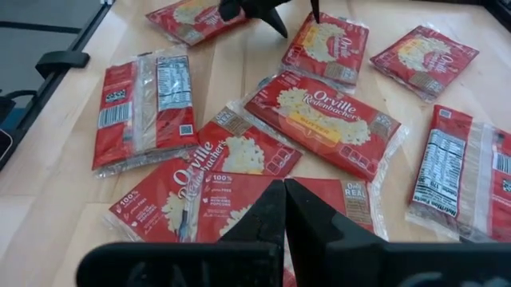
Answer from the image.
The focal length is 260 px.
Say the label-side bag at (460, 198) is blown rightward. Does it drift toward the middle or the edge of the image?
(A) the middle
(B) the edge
B
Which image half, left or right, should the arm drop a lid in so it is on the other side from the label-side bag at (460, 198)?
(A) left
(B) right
A
